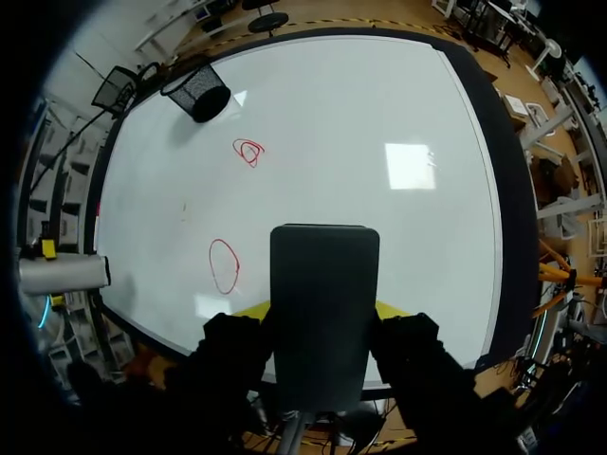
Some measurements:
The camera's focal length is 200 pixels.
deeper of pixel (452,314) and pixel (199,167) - pixel (199,167)
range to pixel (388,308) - 9 cm
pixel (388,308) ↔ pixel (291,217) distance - 16 cm
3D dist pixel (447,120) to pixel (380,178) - 15 cm
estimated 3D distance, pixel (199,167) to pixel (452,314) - 40 cm
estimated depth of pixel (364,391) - 19 cm
